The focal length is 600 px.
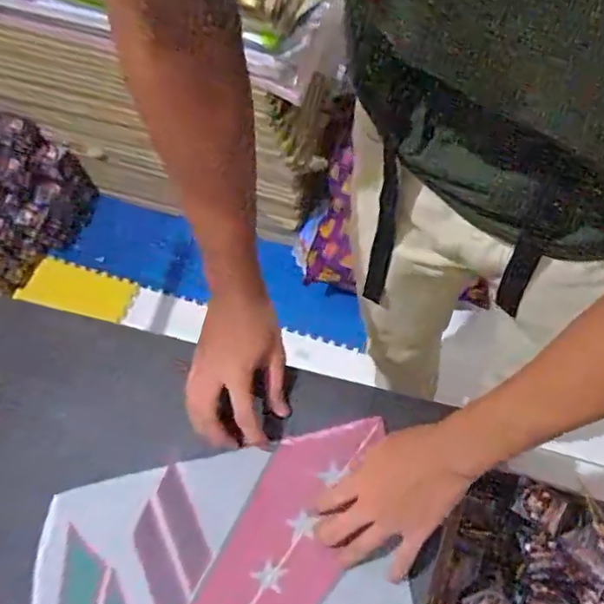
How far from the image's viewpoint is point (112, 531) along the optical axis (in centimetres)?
60.0

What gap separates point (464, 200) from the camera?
493mm

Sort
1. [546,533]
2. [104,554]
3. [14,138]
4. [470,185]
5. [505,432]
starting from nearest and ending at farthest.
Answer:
[505,432]
[470,185]
[104,554]
[546,533]
[14,138]

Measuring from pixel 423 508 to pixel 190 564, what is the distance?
23.8 cm

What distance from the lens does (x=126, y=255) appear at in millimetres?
1623

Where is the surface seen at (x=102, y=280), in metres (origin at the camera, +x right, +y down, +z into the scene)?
(-0.494, -0.041, 1.731)

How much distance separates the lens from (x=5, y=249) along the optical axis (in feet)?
5.22

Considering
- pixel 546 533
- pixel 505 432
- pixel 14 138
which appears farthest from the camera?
pixel 14 138

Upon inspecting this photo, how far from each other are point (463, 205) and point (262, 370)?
255 millimetres

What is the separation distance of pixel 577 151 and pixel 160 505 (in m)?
0.49

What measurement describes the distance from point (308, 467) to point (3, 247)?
4.049ft

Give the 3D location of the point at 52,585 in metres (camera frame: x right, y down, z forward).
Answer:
(-0.220, 0.264, 0.588)

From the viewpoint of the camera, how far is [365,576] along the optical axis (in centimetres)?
53.1

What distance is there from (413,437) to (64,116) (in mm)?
1300

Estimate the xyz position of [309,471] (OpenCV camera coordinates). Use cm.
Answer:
(1.1, 17.0, 58.9)

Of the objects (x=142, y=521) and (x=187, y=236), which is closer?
(x=142, y=521)

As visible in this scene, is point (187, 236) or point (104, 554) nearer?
point (104, 554)

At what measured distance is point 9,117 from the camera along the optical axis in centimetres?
156.8

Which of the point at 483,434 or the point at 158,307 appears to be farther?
the point at 158,307

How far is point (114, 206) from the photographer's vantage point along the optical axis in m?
1.65

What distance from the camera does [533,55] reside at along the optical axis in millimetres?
364

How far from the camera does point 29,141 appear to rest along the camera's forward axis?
5.188ft

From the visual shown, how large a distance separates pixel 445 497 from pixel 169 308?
1.24m
